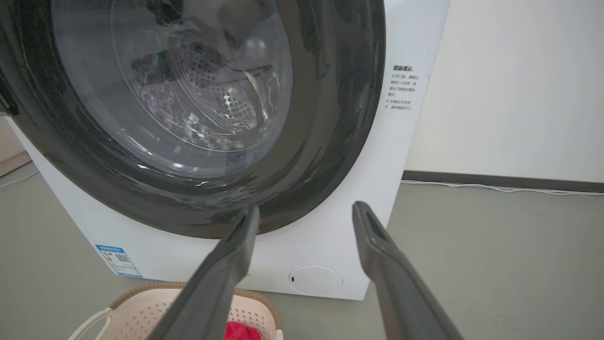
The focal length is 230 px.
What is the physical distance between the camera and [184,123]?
1.089ft

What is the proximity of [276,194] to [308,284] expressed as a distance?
27.3cm

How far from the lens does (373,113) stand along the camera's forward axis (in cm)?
23.4

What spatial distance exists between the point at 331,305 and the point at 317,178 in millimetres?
350

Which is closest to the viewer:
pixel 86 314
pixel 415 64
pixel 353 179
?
pixel 415 64

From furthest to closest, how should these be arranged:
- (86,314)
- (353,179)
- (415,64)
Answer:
(86,314)
(353,179)
(415,64)

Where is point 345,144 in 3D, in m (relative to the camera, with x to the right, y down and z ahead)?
(0.048, -0.028, 0.256)

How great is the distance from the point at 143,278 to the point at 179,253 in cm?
17.8

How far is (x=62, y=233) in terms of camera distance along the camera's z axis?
2.074 feet

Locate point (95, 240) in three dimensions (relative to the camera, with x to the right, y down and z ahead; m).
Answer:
(-0.418, 0.142, 0.456)

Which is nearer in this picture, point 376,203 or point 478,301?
point 376,203

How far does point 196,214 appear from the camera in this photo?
349 millimetres

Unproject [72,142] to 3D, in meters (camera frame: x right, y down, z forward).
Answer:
(-0.320, -0.039, 0.311)

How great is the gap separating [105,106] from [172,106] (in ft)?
0.296

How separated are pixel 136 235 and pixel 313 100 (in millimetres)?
426

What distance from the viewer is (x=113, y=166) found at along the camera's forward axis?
333 millimetres

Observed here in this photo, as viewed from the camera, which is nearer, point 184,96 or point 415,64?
point 415,64

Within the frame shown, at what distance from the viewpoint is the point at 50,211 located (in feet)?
2.299

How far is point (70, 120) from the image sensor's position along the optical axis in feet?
0.988

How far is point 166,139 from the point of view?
0.342 metres

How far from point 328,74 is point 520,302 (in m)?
0.657

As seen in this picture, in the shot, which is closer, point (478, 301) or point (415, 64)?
point (415, 64)

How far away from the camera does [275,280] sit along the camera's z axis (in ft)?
1.593
